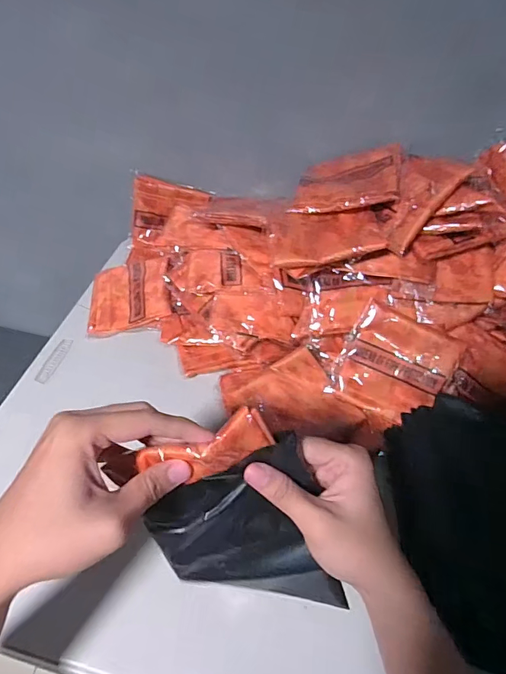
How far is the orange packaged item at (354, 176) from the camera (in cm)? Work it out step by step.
Endpoints: (292, 198), (400, 171)
Physical span ≈ 13.6 cm
Span in the image = sqrt((400 - 292)^2 + (198 - 171)^2) = 111 px
Focal length ≈ 430 px
Depth = focal length * physical span / span in the image = 430 * 13.6 / 111 = 52.7 cm
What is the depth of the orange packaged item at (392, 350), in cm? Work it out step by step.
Endpoints: (348, 336), (447, 385)
Physical span ≈ 13.5 cm
Span in the image = sqrt((447 - 348)^2 + (385 - 336)^2) = 110 px
Depth = focal length * physical span / span in the image = 430 * 13.5 / 110 = 52.8 cm
